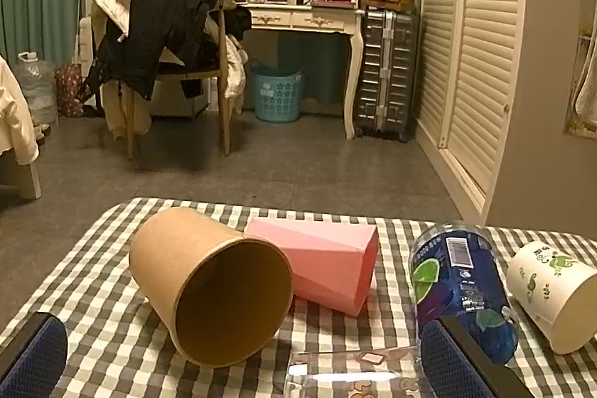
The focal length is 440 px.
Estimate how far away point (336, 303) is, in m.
0.300
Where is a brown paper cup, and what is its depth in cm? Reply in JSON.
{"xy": [217, 286], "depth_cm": 32.0}
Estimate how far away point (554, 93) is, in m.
1.039
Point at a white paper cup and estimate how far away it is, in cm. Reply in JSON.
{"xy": [568, 298], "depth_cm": 23.6}
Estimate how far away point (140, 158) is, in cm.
203.5
